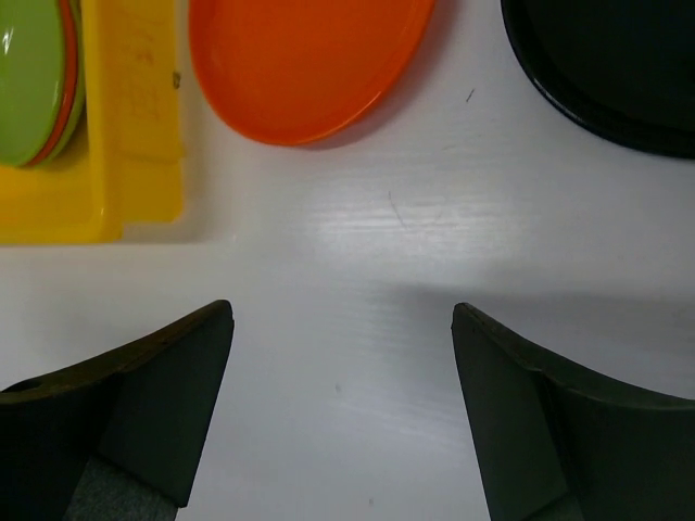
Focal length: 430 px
how far left-right is the black plate at (611, 62) relative to the hand
(Unit: inches) Answer: Estimate: 4 inches right.
Which lies nearer to the arm's fingertips, the orange plate at (290, 71) or the lime-green plate at (33, 38)? Answer: I'd say the orange plate.
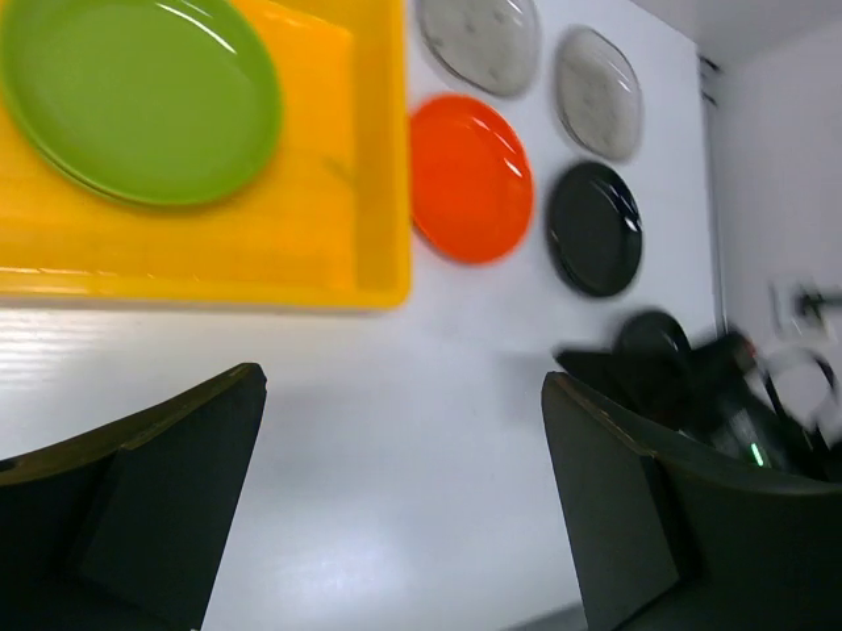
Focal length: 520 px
how far left-right is the orange plate at (471, 176) relative to the hand
(Unit: inches) Answer: Estimate: 2 inches right.
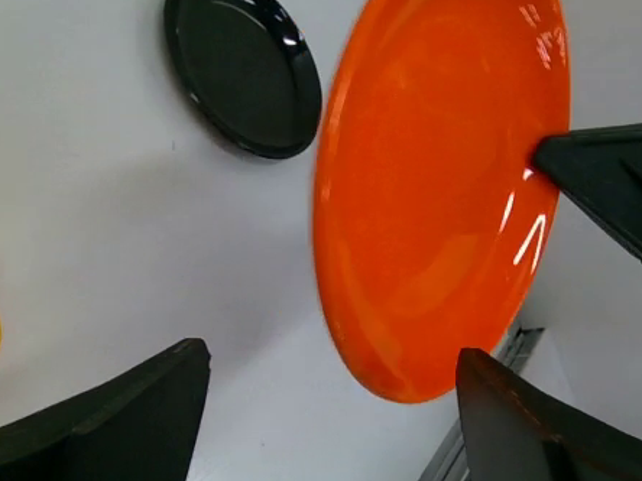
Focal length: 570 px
how far left-right is the black plate at (243, 62) relative to the hand
(Unit: inches) Answer: Estimate: 3 inches left.
